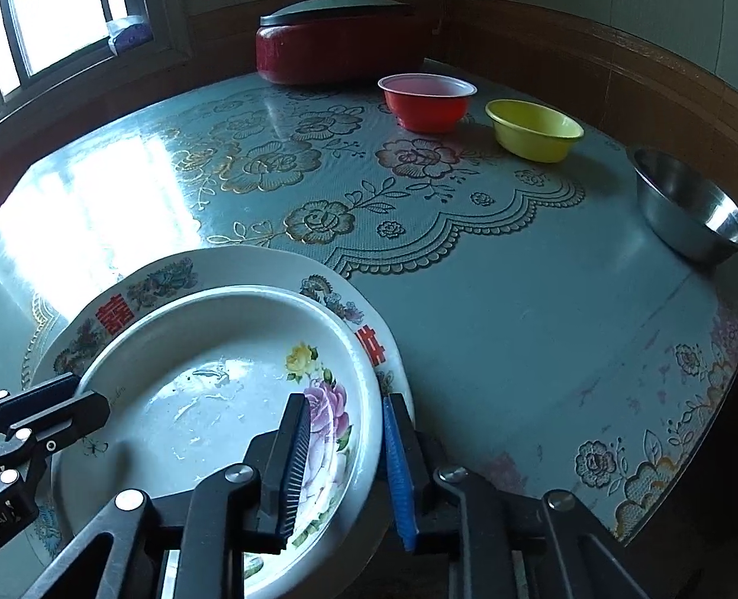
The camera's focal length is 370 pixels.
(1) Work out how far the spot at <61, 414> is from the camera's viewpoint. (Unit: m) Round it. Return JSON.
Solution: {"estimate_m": 0.11}
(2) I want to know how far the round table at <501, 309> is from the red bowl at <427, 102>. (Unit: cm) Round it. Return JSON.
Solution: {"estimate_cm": 25}
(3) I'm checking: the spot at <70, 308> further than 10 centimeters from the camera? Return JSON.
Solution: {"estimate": true}
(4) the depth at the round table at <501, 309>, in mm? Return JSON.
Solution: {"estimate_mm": 220}
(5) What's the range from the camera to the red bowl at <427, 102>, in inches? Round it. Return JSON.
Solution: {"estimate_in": 14}
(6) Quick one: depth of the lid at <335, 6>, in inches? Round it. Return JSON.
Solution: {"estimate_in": 17}
